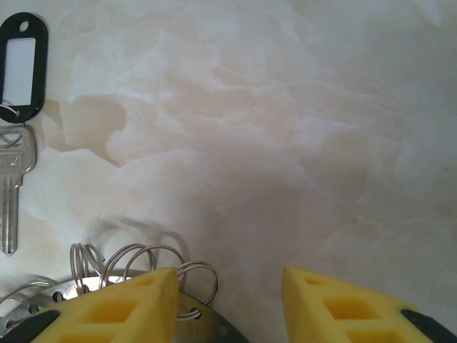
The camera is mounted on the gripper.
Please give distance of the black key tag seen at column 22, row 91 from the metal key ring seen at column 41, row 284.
0.081 meters
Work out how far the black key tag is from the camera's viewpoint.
0.119 meters
